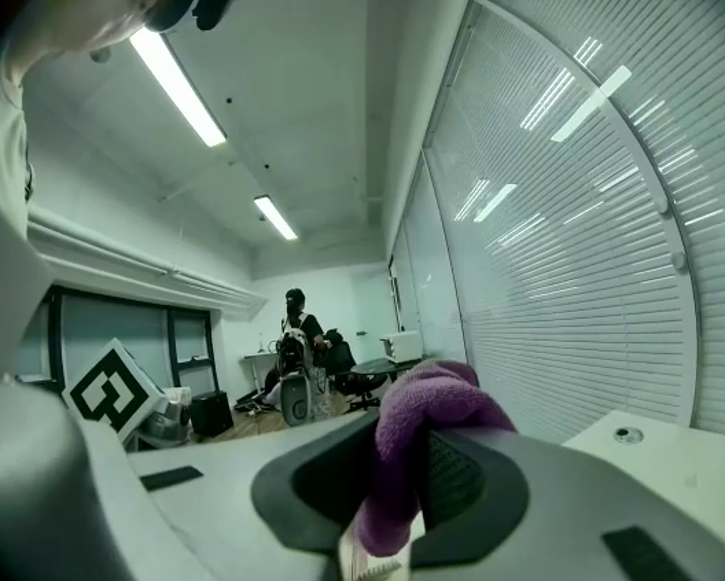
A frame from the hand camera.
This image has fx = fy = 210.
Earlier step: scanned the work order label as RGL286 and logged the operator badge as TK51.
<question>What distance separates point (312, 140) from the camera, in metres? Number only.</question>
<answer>2.45</answer>
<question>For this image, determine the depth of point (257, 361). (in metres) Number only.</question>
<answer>4.06</answer>
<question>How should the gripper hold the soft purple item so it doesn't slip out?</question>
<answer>Pinch a thick fold firmly and lift slowly</answer>
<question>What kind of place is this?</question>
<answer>It is an office-like room with white walls, strip lights and a glass partition with blinds.</answer>
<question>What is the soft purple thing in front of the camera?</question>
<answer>A fuzzy cloth or towel</answer>
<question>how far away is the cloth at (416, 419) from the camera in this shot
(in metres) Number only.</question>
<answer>0.07</answer>
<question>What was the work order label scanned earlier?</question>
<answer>RGL286</answer>
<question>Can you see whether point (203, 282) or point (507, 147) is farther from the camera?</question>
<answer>point (203, 282)</answer>
